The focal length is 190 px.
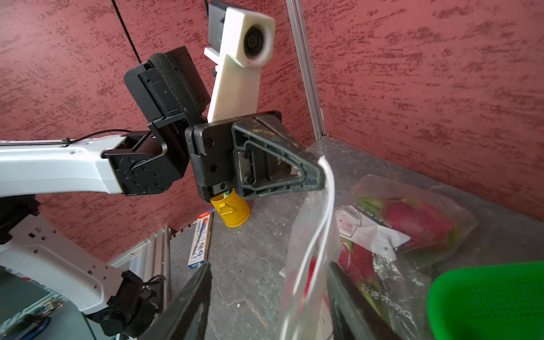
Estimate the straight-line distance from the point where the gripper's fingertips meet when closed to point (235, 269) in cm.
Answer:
45.2

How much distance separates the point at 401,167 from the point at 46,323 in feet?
3.730

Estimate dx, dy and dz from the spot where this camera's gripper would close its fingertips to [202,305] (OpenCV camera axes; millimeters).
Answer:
(-25, -4, -26)

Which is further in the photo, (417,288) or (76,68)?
(76,68)

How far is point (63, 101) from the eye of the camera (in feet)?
1.576

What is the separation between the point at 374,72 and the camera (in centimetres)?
50.7

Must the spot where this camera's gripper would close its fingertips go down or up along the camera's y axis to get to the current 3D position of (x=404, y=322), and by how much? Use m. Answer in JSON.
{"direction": "down", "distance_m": 0.166}

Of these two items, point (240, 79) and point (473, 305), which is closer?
point (240, 79)

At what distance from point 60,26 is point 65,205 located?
17.57 inches

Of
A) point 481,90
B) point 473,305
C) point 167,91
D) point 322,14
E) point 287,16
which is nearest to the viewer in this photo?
point 167,91

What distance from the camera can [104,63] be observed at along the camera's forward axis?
487mm

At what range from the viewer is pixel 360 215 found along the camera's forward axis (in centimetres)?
38.4

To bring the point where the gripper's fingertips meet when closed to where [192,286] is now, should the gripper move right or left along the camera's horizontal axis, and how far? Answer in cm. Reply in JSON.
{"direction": "left", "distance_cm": 3.1}

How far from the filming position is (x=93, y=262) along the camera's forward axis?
0.352 metres

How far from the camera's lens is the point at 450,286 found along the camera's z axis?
0.839 ft

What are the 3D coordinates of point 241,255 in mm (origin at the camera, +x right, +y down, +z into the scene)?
(-73, 225, 519)

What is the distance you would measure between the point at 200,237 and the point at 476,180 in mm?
721

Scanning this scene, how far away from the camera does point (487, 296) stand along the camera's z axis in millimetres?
256

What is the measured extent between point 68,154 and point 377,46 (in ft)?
2.007

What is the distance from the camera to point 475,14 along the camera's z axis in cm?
30.1

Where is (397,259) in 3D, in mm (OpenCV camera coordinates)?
(217, 146, 321)

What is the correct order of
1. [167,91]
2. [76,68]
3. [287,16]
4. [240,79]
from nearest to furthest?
[240,79] → [167,91] → [76,68] → [287,16]

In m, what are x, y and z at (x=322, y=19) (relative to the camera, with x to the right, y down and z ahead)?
(0.160, -0.409, 0.570)

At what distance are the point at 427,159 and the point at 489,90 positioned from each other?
0.199m

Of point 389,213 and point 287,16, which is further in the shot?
point 287,16

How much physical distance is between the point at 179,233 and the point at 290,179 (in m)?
0.683

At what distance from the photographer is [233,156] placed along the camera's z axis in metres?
0.165
